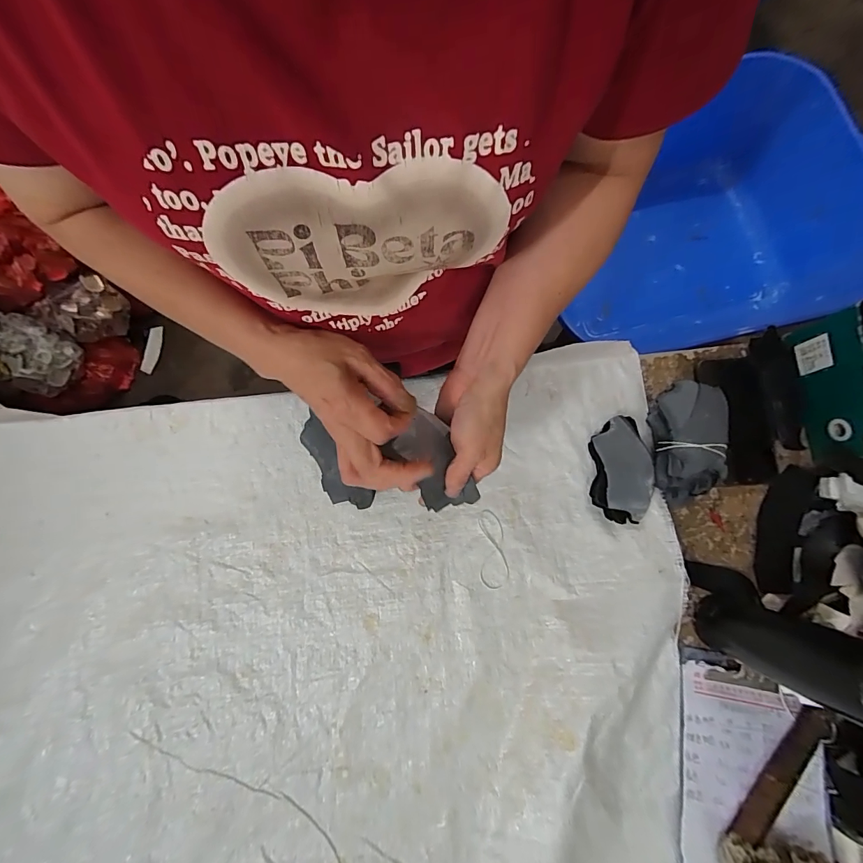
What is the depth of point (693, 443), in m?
0.455
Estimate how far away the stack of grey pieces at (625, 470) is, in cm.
48.9
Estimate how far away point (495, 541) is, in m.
0.487
